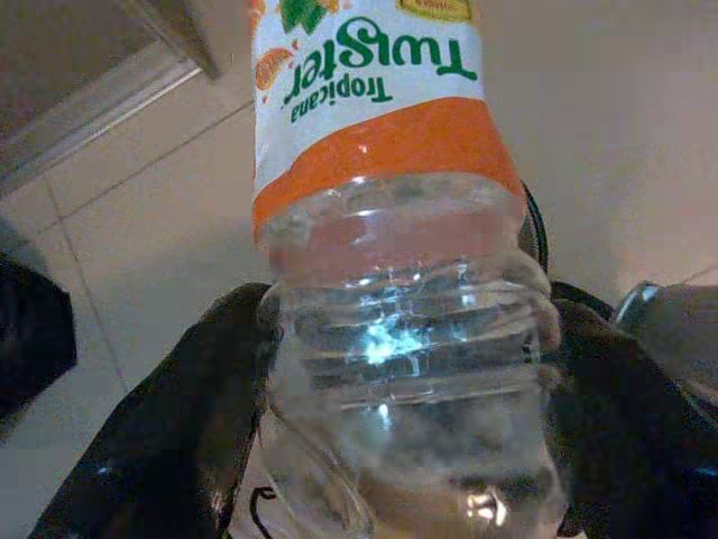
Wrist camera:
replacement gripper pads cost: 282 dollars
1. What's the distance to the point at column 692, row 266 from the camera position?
56.9 centimeters.
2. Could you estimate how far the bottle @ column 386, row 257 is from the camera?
7.6 centimeters.
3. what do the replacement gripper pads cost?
the replacement gripper pads cost 282 dollars.
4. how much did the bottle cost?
i can't tell what the bottle cost from the photo.
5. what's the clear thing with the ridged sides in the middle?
it's a plastic bottle.
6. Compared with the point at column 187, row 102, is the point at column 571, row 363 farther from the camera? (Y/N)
N.
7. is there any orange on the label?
yes, there is.
